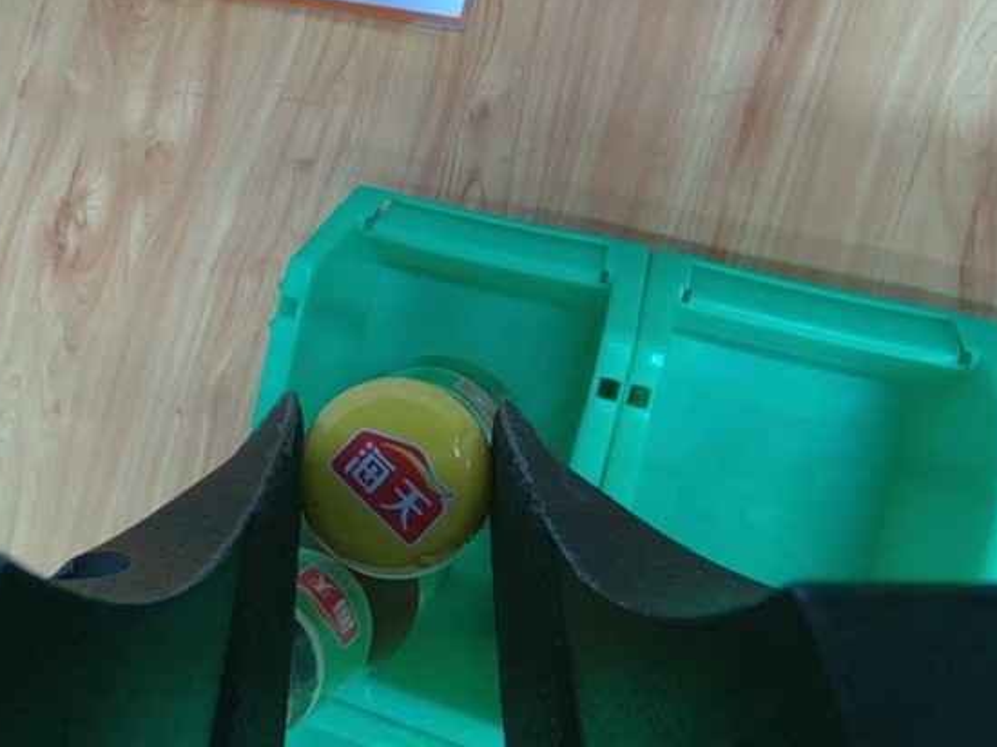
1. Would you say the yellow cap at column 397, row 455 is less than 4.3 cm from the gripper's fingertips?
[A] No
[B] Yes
B
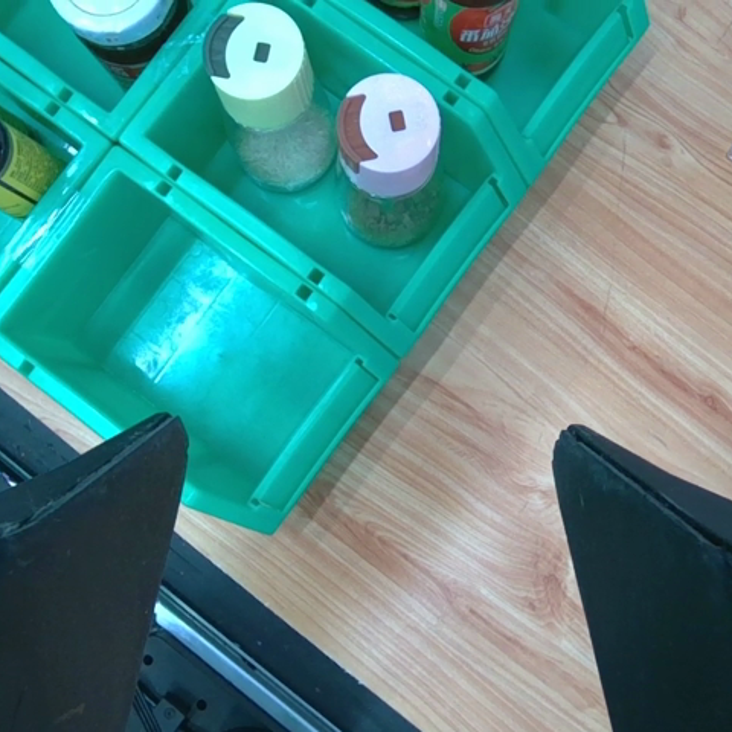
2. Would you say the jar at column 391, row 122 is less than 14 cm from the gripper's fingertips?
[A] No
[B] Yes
A
